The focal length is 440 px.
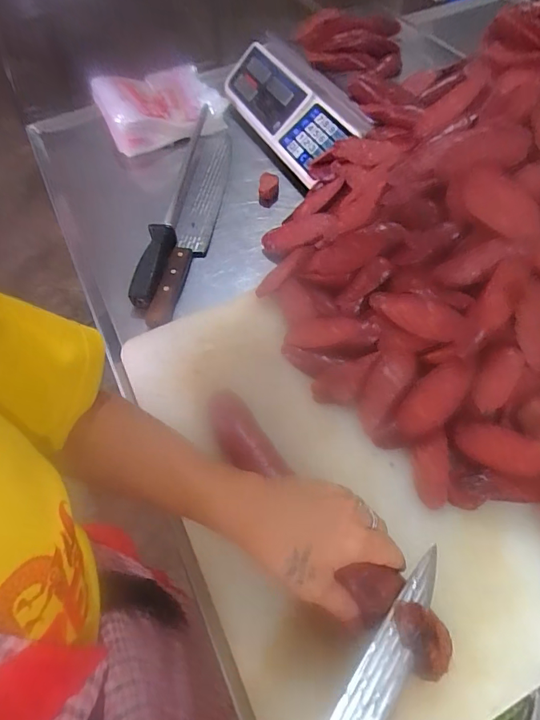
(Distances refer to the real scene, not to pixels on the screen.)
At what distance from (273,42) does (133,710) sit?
0.864 m

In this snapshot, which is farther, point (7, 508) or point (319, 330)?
point (319, 330)

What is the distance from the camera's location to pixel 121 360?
1.647 feet

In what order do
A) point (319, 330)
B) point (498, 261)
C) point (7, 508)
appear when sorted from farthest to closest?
point (319, 330)
point (498, 261)
point (7, 508)

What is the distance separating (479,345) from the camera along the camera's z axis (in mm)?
393

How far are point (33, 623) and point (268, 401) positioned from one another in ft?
0.917

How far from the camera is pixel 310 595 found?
0.299 metres

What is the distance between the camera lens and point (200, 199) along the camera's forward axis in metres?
0.650

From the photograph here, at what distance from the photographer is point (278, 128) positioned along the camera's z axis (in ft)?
2.237

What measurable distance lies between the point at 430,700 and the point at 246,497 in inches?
7.76

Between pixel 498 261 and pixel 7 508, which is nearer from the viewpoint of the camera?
pixel 7 508

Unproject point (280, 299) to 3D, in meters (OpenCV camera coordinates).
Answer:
(0.012, -0.071, 0.513)

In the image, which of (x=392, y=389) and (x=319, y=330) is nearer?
(x=392, y=389)

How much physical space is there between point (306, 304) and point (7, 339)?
31.3cm

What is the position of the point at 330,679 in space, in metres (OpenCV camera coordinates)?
(0.043, 0.228, 0.315)

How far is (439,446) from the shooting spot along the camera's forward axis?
0.398 m

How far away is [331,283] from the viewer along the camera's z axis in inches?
19.73

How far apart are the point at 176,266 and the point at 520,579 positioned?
0.489 metres

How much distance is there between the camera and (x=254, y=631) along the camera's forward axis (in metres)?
0.341

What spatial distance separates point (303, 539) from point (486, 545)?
0.587 feet

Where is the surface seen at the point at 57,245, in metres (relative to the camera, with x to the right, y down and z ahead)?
(-0.838, -0.455, 1.747)

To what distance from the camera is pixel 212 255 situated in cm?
59.8

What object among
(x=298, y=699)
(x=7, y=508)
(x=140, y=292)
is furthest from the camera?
(x=140, y=292)
